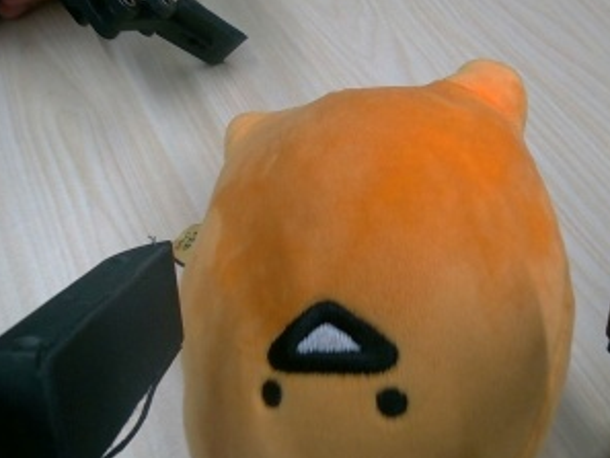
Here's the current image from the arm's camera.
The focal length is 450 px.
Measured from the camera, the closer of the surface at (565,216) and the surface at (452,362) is the surface at (452,362).
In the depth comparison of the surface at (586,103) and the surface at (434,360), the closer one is the surface at (434,360).
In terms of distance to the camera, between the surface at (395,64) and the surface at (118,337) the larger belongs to the surface at (395,64).
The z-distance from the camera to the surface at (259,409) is 9.8 cm.
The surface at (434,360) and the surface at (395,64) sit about 21.3 cm from each other.
